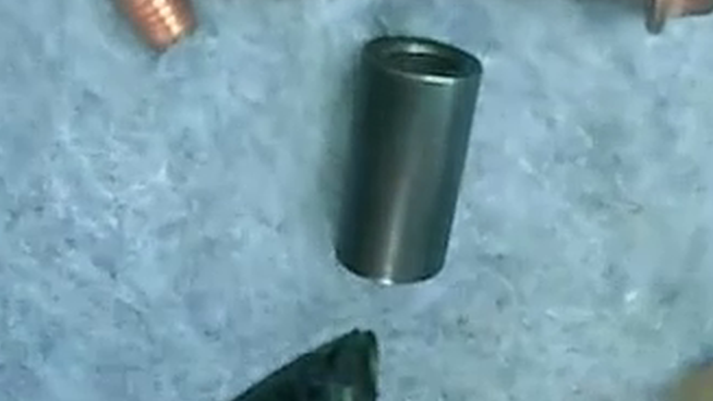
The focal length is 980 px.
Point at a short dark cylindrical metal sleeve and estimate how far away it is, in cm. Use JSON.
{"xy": [417, 86], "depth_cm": 13.6}
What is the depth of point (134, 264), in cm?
16.6
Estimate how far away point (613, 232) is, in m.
0.161
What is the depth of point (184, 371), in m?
0.175
